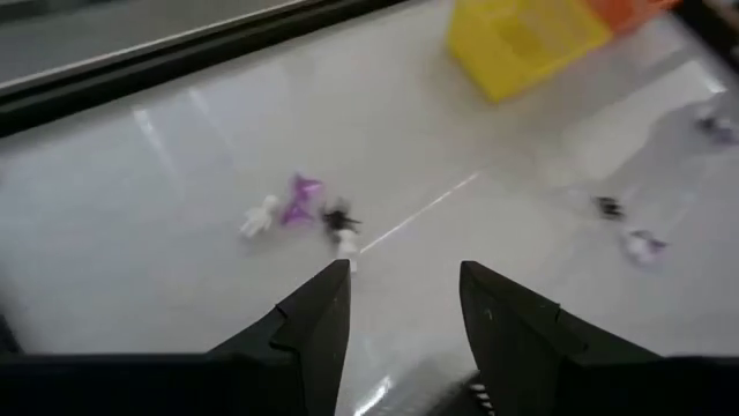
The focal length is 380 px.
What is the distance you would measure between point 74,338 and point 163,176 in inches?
4.42

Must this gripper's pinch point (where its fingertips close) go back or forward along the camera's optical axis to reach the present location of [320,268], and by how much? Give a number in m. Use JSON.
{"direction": "forward", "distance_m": 0.159}

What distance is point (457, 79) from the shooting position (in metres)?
0.383

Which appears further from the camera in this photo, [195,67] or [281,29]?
[281,29]

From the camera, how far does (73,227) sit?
0.235 metres

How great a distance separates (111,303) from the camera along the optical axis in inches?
8.85

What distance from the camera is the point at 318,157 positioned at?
11.94 inches

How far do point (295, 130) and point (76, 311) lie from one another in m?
0.190

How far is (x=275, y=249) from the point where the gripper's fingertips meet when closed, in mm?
175

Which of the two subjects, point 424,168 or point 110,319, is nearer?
point 110,319

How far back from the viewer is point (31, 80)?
0.253 meters

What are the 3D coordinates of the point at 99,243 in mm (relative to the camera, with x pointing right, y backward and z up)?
(-174, -236, -20)

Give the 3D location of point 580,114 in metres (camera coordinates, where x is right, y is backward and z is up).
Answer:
(0.232, -0.416, 0.108)

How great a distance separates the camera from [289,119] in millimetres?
309

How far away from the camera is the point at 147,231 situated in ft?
0.807

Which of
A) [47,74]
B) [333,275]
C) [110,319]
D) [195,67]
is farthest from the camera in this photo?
[195,67]

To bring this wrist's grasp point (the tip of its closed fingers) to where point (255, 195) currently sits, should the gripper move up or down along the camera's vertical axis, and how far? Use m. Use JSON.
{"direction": "up", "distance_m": 0.031}

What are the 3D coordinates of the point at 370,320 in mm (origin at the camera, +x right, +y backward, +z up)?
(-2, -264, -77)

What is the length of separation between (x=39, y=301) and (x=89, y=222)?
5.2 centimetres

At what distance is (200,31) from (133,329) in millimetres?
237

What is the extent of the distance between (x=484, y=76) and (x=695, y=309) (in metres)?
0.300

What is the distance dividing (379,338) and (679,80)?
0.550 m

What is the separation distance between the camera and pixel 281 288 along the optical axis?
256mm

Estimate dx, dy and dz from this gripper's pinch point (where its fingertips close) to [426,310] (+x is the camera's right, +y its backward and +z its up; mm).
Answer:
(30, -169, -54)

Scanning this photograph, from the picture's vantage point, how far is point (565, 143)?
1.280 feet

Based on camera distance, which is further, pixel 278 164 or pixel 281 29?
pixel 281 29

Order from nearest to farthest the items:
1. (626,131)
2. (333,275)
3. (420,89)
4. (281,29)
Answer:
(333,275)
(281,29)
(420,89)
(626,131)
